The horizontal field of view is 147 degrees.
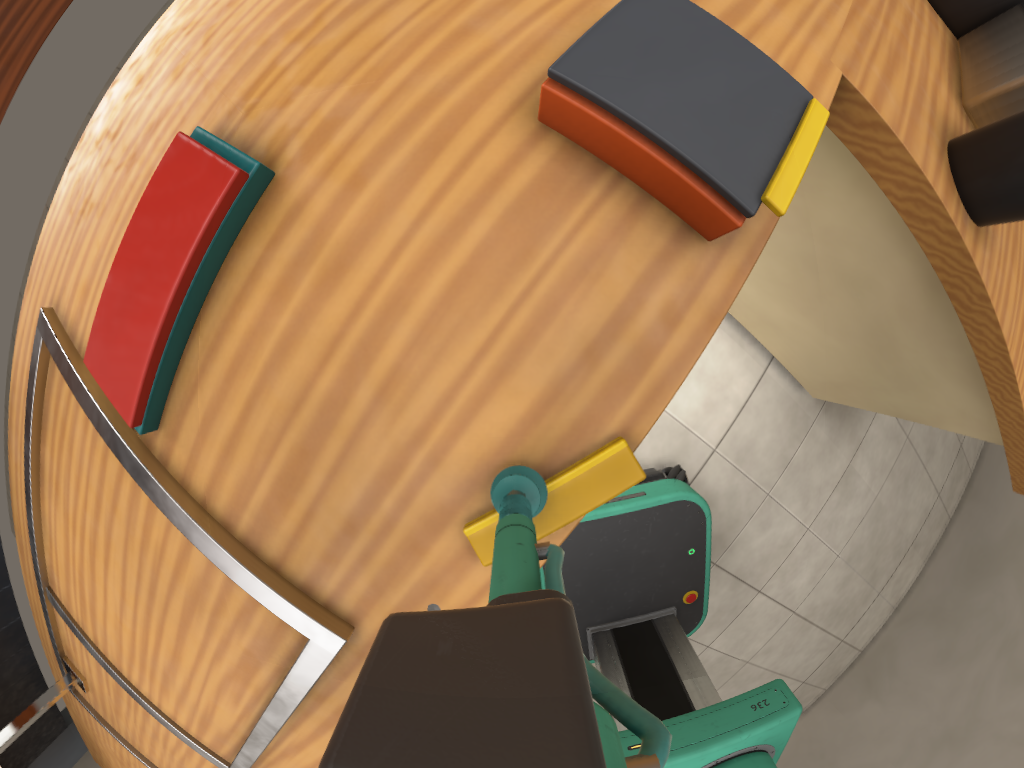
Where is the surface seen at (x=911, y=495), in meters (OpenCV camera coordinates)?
(1.983, 0.553, 1.214)

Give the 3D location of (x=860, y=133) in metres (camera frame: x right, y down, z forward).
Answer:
(0.351, -0.252, 0.234)

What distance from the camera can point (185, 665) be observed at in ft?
0.863

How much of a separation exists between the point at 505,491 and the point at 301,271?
180 millimetres

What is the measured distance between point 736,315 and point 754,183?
1.054 metres

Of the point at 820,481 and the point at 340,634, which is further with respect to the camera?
the point at 820,481

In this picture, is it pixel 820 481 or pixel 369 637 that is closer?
pixel 369 637

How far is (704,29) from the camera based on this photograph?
0.151 meters

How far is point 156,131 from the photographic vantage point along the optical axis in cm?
20.2

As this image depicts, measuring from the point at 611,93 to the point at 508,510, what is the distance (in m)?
0.210

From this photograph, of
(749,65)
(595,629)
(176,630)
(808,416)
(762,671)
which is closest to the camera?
(749,65)

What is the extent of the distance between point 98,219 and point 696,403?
4.540 ft

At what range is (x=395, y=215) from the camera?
21.5cm

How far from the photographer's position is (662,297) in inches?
8.64

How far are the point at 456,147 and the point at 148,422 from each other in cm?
29.8

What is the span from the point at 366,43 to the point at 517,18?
0.109 meters

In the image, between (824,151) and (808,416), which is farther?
(808,416)

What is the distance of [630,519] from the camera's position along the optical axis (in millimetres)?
935

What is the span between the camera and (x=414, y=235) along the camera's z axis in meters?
0.216

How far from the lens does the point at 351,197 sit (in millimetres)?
213

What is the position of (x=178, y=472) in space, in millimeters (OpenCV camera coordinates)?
(-265, 70, 235)

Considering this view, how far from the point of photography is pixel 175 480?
23.4 centimetres

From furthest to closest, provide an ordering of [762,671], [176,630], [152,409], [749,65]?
[762,671], [176,630], [152,409], [749,65]
